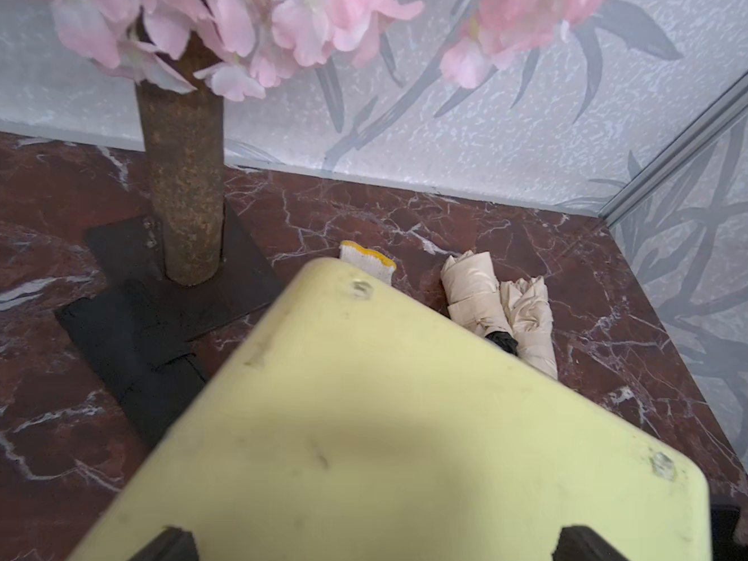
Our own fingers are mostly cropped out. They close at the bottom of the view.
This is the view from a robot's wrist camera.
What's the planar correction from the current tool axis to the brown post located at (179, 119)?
11.9 cm to the left, 9.2 cm up
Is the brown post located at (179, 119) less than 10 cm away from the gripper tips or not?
no
